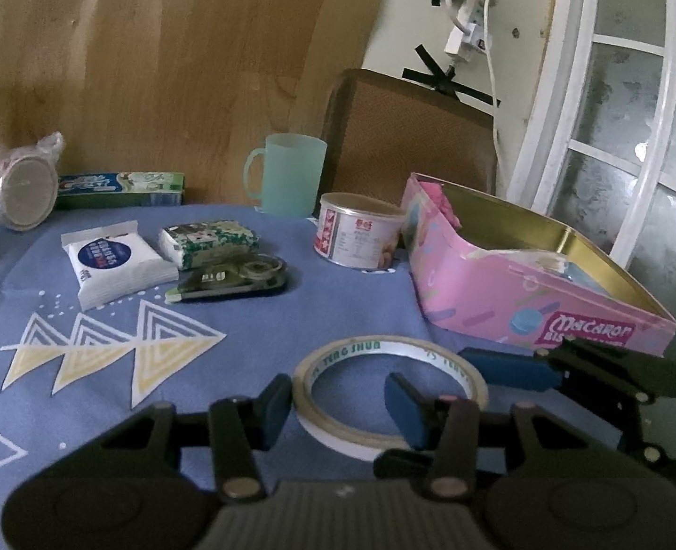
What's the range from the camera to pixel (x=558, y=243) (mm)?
The image puts pixel (x=558, y=243) at a depth of 513 millimetres.
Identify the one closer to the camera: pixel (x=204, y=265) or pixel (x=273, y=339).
In the comparison between pixel (x=204, y=265) and pixel (x=273, y=339), the closer to the camera is pixel (x=273, y=339).
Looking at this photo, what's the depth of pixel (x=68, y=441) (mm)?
The distance from the camera to pixel (x=68, y=441) is 105 millimetres.
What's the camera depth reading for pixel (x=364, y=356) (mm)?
Pixel (x=364, y=356) appears at a camera distance of 209 millimetres.
